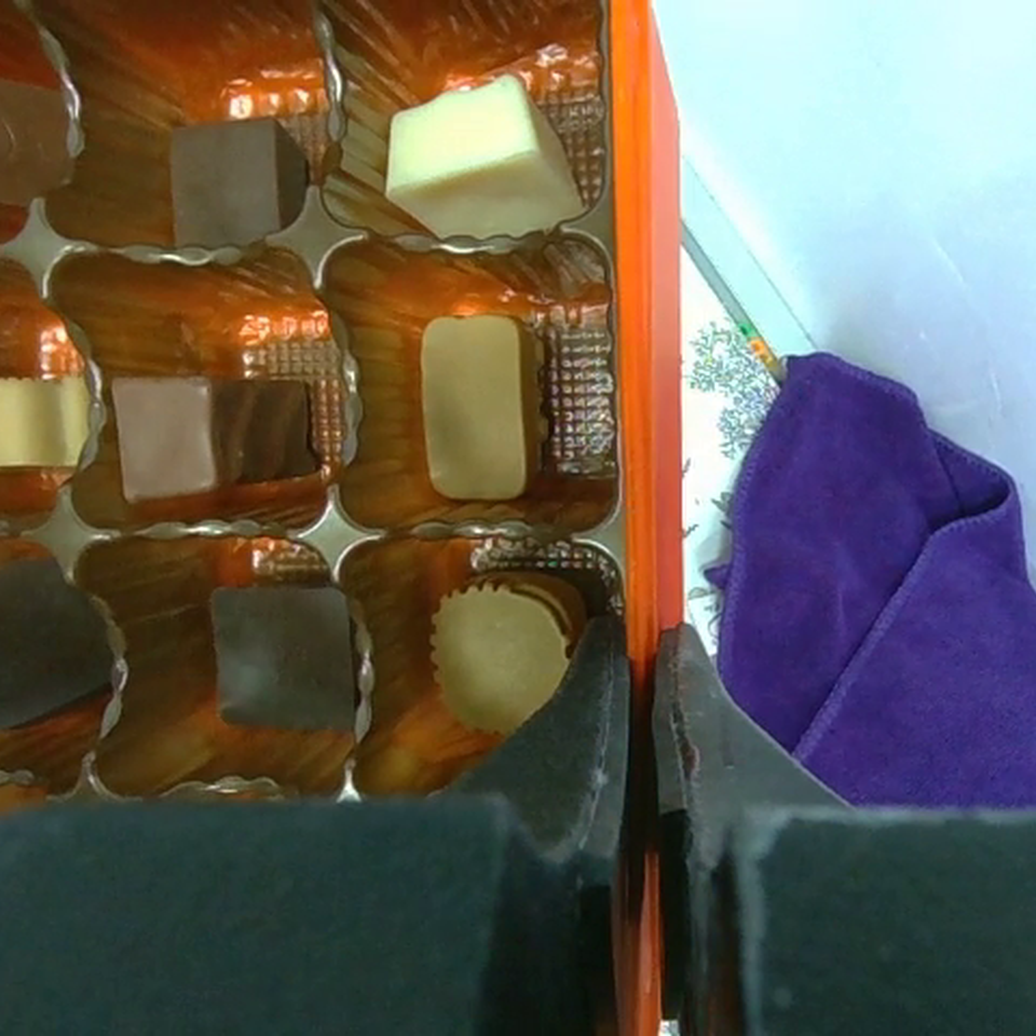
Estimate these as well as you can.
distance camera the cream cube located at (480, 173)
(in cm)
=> 14.6 cm.
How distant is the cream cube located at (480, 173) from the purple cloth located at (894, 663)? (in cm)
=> 26.5 cm.
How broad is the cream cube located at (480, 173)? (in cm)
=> 2.9 cm.
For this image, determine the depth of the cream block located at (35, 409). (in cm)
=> 16.8 cm.
